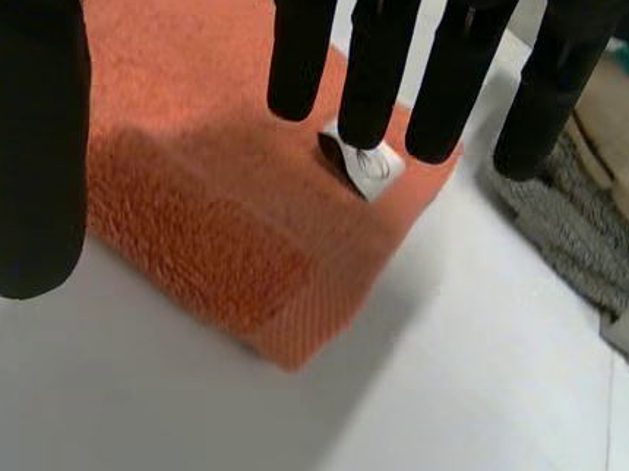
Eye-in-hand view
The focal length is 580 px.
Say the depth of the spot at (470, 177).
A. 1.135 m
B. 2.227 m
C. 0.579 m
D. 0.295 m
D. 0.295 m
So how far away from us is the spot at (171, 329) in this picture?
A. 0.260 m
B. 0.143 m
B. 0.143 m
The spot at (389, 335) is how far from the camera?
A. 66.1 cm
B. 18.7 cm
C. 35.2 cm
B. 18.7 cm
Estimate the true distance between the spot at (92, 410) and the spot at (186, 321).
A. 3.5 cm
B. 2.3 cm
A. 3.5 cm
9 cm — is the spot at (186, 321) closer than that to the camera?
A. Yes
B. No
B. No
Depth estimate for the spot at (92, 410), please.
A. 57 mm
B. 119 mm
B. 119 mm
